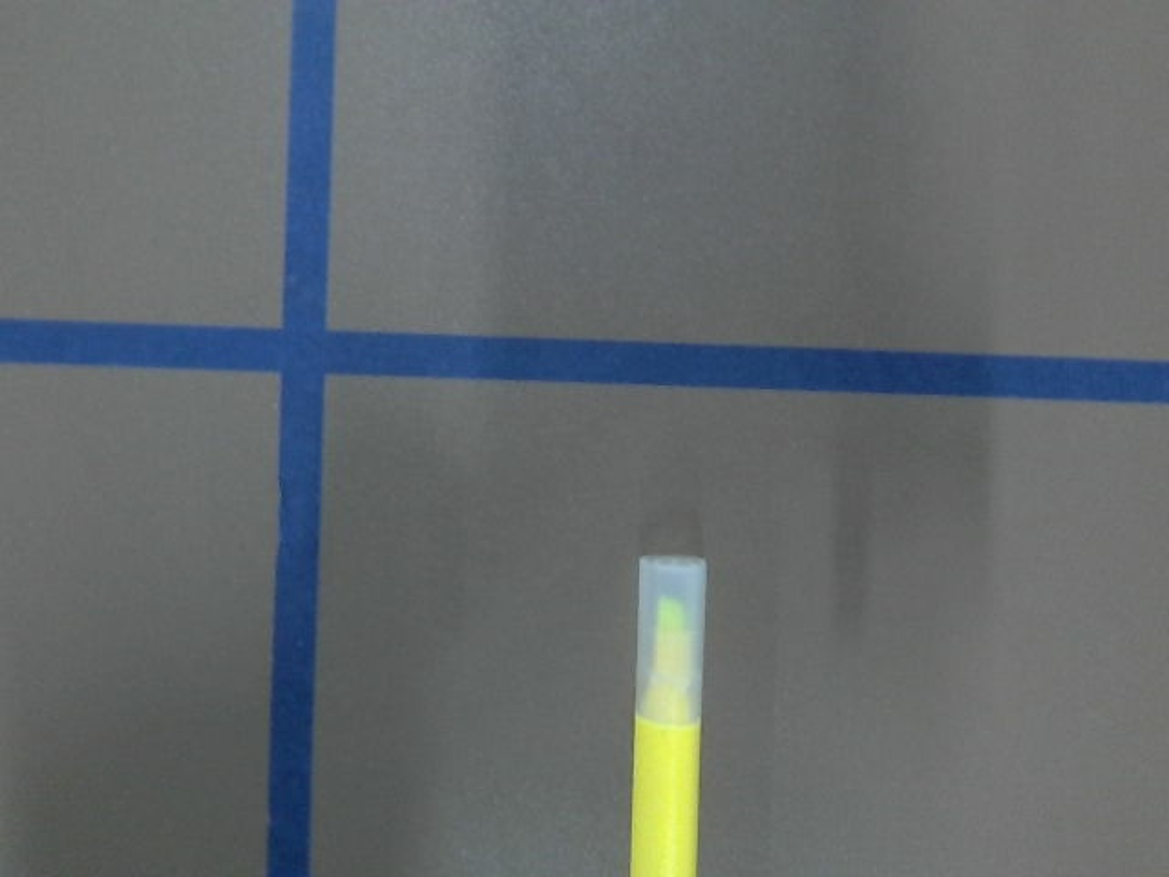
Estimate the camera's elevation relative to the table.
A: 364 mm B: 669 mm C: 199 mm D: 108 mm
C

